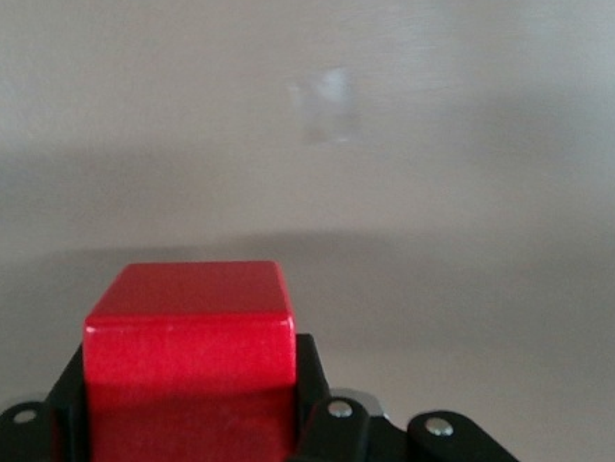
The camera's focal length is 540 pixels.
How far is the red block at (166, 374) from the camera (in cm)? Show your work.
Actual size: about 4.8 cm
Opposite edges: (85, 374), (294, 374)
Apparent size = 294 - 85 = 209 px
Depth = focal length * actual size / apparent size = 540 * 4.8 / 209 = 12.4 cm
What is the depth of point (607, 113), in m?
0.222
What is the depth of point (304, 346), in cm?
14.9
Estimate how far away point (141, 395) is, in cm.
12.4
